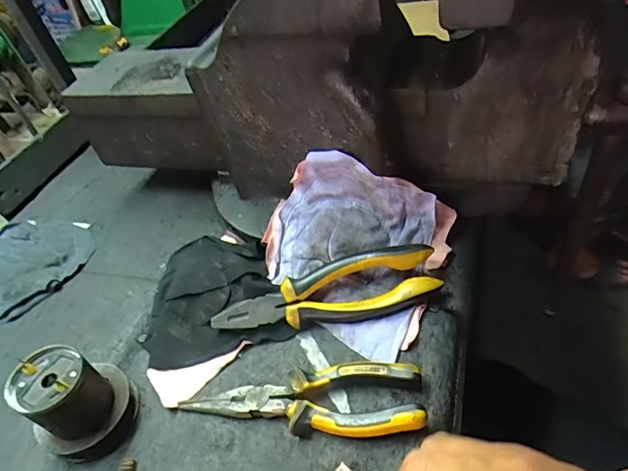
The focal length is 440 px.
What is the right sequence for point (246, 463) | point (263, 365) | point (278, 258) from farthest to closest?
point (278, 258)
point (263, 365)
point (246, 463)

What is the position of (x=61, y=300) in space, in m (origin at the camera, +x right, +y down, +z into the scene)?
(-0.270, 0.070, 0.483)

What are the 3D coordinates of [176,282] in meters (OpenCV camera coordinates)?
(-0.134, 0.046, 0.435)

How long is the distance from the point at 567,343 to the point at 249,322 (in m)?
1.192

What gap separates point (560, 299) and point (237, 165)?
122.2 centimetres

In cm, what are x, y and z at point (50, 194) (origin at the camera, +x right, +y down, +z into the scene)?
(-37.0, -5.8, 63.3)

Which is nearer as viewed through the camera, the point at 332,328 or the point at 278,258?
the point at 332,328

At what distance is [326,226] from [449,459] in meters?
0.241

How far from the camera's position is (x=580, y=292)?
4.233ft

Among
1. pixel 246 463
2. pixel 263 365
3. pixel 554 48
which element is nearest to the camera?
pixel 554 48

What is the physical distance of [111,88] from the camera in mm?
471

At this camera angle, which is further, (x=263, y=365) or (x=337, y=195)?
(x=337, y=195)

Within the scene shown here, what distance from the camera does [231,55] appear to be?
35.9 centimetres

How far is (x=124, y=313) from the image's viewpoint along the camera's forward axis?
451 mm

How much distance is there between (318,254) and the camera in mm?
403

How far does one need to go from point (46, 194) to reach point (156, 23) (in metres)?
0.692

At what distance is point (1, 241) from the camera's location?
1.834ft

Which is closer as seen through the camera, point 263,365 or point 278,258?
point 263,365

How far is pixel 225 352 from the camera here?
39.3 centimetres

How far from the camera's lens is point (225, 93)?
38.9 centimetres

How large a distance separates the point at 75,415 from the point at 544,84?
1.416 ft

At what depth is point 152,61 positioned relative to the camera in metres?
0.501

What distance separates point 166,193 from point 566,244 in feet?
4.082
